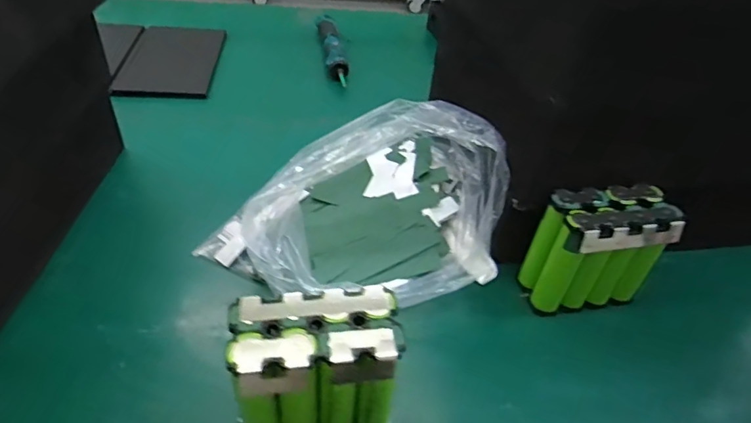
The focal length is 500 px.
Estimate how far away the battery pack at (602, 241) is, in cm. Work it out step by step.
Opposite edges: (531, 241), (679, 240)
Physical size ≈ 17.4 cm
Apparent size = sqrt((679 - 531)^2 + (241 - 240)^2) = 148 px
Depth = focal length * physical size / apparent size = 500 * 17.4 / 148 = 58.8 cm
